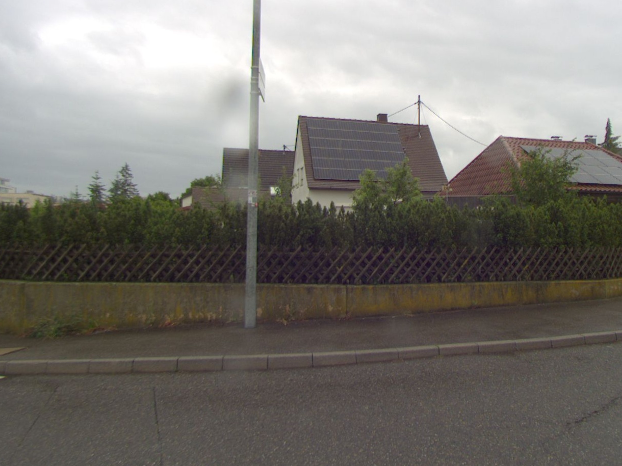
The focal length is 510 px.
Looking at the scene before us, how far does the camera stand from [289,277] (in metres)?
7.96

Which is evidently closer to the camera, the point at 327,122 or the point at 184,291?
the point at 184,291

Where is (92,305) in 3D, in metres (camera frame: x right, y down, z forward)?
(-3.33, 1.06, 8.11)

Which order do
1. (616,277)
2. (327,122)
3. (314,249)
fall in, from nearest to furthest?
1. (314,249)
2. (616,277)
3. (327,122)

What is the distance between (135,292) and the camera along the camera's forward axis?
8068mm

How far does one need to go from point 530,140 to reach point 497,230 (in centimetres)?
1473

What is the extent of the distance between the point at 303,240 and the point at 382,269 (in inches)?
52.3

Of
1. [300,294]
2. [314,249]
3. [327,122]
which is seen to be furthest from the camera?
[327,122]

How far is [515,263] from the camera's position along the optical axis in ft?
29.0

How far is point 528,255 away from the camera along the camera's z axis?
861cm

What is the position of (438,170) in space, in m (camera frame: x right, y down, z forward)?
(8.39, -3.98, 32.56)

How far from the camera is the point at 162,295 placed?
8.02 meters

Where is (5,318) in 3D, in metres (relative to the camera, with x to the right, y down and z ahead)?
(-4.71, 1.26, 8.34)

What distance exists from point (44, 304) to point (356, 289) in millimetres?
4795

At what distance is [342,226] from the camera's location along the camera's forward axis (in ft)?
27.0

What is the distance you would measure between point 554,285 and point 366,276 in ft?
11.3

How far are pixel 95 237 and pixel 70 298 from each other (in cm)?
96

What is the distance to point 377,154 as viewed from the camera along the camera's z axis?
32.4 metres

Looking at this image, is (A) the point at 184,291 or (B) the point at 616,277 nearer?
(A) the point at 184,291

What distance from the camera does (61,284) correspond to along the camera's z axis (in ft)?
26.8

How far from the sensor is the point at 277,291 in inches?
309

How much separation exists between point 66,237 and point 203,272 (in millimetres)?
2155
